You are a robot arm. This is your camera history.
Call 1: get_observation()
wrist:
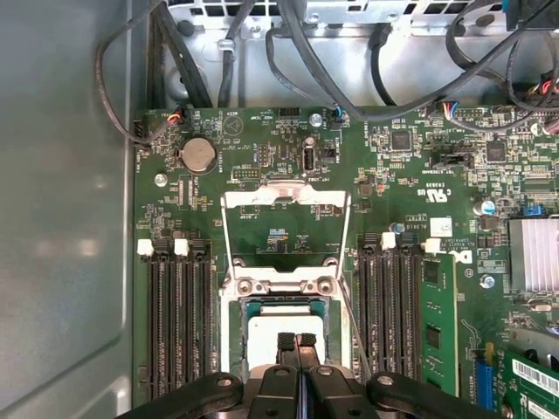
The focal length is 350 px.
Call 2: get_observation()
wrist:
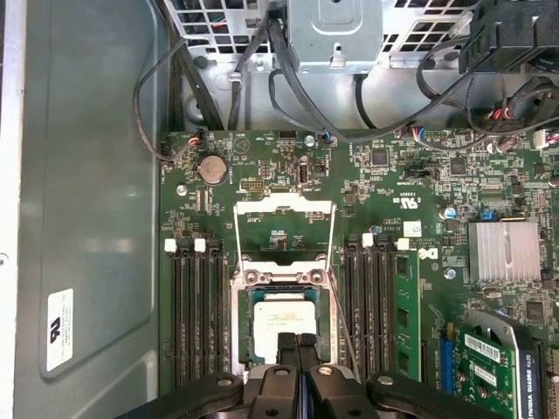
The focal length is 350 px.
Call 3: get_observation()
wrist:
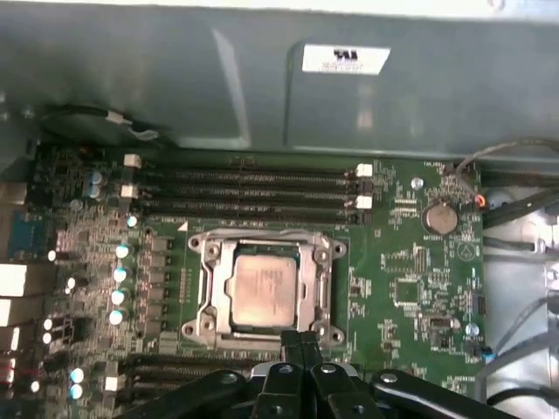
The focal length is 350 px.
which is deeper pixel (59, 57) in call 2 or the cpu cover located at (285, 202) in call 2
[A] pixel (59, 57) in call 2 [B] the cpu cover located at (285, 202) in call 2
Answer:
[B]
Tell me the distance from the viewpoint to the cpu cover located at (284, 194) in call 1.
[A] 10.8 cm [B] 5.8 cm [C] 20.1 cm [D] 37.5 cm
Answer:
[C]
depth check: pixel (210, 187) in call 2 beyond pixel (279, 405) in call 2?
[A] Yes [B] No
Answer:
[A]
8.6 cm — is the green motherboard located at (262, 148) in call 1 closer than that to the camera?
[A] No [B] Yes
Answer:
[A]
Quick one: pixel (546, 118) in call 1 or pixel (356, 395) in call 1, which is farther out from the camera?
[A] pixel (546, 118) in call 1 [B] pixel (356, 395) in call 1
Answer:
[A]
